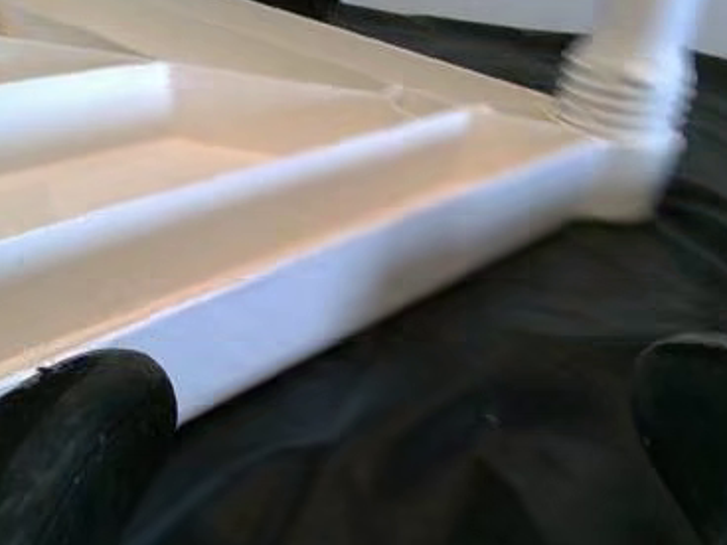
- Is the point at column 218, row 358 nearer to the camera than the point at column 623, row 79, or the other way round?
- the point at column 218, row 358
- Find the depth of the point at column 62, row 544.
- roughly 2.6 inches
- Estimate how far from the lens the point at column 44, row 439 is.
- roughly 2.8 inches
